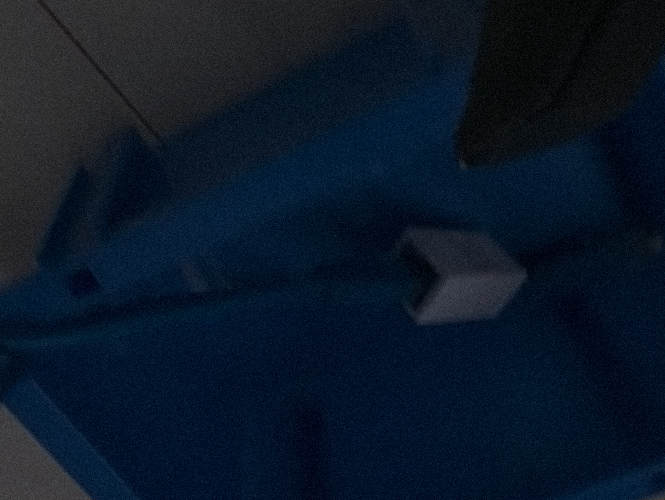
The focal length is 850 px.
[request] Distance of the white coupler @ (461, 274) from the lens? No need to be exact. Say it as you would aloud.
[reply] Twenty-four centimetres.
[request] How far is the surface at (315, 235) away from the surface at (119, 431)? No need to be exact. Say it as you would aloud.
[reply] Eight centimetres.
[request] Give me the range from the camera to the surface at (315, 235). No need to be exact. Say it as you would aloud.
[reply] Twenty-six centimetres.
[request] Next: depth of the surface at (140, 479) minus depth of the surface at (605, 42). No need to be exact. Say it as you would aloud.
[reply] Fourteen centimetres.
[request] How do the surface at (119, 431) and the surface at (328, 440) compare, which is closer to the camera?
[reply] The surface at (119, 431).
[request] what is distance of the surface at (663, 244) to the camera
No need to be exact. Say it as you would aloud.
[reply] Twenty-six centimetres.
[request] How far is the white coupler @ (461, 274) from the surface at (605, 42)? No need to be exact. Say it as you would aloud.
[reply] Seventeen centimetres.
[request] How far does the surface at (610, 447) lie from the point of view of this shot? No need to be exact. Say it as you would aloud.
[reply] Twenty-three centimetres.
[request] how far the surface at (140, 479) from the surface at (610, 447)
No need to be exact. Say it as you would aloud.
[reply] Twelve centimetres.
